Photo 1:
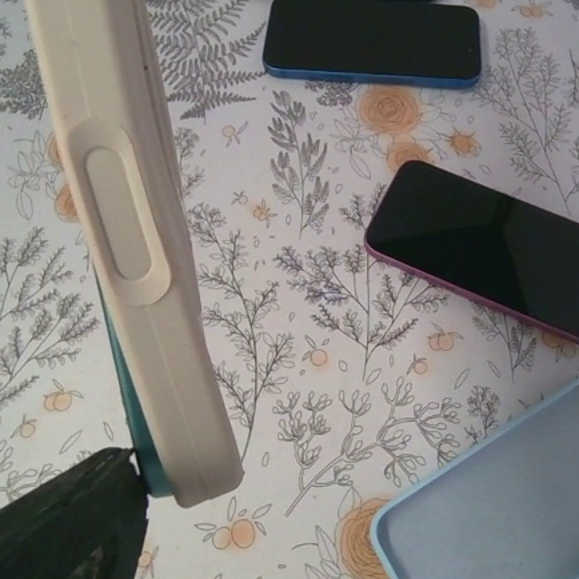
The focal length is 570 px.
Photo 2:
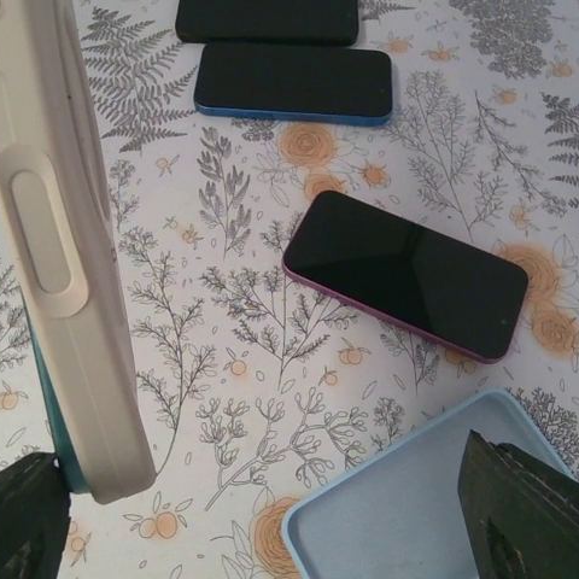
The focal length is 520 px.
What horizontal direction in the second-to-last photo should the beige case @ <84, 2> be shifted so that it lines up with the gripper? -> Right.
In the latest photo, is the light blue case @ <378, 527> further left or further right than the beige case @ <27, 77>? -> Right.
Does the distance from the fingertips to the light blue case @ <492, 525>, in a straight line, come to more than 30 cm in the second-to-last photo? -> No.
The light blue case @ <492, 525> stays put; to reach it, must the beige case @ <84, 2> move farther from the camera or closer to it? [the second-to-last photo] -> Farther.
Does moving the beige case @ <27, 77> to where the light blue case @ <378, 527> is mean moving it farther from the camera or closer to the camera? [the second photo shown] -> Farther.
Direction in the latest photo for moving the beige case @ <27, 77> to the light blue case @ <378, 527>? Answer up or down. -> Down.
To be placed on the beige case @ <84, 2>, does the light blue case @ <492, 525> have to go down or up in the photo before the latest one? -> Up.
